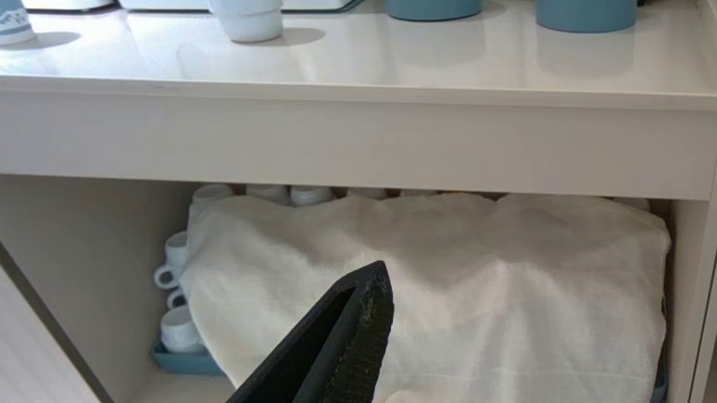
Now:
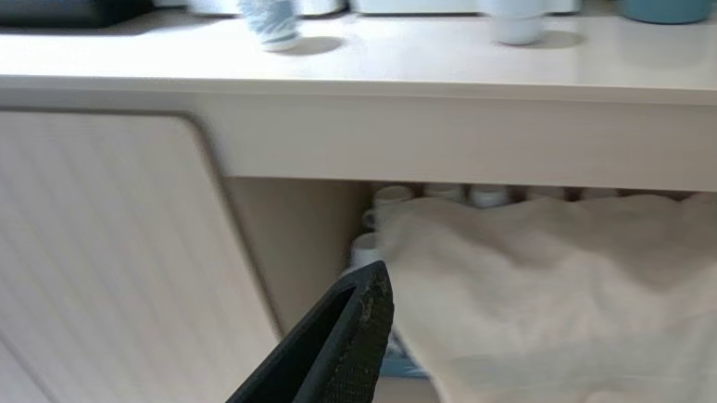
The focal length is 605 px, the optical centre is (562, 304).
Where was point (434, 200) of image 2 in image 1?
[247, 198]
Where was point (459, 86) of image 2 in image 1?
[147, 84]
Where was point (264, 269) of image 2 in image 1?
[25, 266]
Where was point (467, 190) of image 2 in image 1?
[288, 189]
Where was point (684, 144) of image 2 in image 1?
[382, 142]
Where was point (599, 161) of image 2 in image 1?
[307, 159]
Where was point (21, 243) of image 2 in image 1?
out of view
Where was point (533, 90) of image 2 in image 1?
[219, 88]
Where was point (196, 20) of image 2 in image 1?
out of view
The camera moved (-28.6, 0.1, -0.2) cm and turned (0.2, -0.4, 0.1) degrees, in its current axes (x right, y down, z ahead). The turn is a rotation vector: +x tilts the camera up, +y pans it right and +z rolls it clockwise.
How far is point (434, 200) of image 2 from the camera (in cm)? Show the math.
Match in image 1: (247, 198)
Lens distortion: small
With the camera's turn undone = (247, 198) rotated by (-0.2, 0.4, -0.1) degrees = (252, 201)
Shift in x = 252 - 434 = -182 px
Pixels from centre = 252 - 562 = -310 px
Depth = (focal length * move right - pixels from centre * move ahead) / shift = (605 * (-28.6) - (-310) * (-0.2)) / (-182) = (-17303 - 62) / (-182) = -17365 / (-182) = 95.4 cm
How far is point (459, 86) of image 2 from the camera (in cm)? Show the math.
Match in image 1: (147, 84)
Lens distortion: small
With the camera's turn undone = (147, 84) rotated by (-0.2, 0.4, -0.1) degrees = (153, 88)
Shift in x = 153 - 459 = -306 px
Pixels from centre = 153 - 562 = -409 px
Depth = (focal length * move right - pixels from centre * move ahead) / shift = (605 * (-28.6) - (-409) * (-0.2)) / (-306) = (-17303 - 81.8) / (-306) = -17384.8 / (-306) = 56.8 cm
